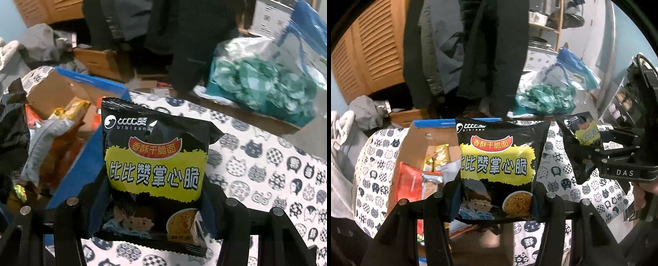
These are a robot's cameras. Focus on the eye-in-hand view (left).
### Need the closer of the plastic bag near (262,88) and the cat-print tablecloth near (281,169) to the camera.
The cat-print tablecloth is nearer.

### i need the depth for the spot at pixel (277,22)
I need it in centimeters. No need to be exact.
Somewhere near 39cm.

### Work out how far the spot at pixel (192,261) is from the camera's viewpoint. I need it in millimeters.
Maybe 223mm.

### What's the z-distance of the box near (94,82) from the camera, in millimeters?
That's 285mm.

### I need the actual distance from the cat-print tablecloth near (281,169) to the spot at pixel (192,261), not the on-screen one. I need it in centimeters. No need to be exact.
Looks like 25cm.

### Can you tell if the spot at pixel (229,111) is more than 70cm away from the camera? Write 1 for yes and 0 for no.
0

